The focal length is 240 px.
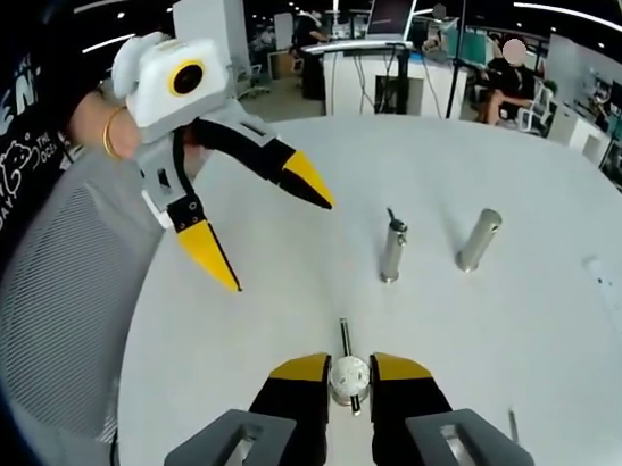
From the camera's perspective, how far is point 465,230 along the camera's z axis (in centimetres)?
22.7

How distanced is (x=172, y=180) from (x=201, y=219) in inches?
1.52

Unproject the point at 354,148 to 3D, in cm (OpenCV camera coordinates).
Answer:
(6.7, -13.8, 36.9)

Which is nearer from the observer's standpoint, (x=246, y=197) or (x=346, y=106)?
(x=246, y=197)

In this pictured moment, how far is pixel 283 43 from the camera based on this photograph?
3447 millimetres

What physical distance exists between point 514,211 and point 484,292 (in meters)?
0.157

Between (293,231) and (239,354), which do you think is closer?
(239,354)

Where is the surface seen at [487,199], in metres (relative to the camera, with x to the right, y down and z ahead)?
(0.234, -0.050, 0.259)

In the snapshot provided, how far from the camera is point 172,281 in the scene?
0.227m

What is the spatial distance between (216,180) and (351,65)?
67.51 inches

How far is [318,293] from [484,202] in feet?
0.806

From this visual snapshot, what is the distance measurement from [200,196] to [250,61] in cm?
436.8

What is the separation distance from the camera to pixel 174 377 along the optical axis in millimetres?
155

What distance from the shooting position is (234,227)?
27.0cm

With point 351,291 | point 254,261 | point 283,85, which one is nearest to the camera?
point 351,291

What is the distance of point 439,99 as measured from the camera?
156.0 centimetres

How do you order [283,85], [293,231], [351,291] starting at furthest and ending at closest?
[283,85] > [293,231] > [351,291]

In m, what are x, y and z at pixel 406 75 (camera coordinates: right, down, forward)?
(0.302, -0.542, 0.640)

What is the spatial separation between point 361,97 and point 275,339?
1955 mm

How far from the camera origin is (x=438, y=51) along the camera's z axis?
4.749ft

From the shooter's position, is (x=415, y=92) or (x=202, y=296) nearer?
(x=202, y=296)

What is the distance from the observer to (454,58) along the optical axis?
1122 mm

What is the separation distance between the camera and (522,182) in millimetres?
282
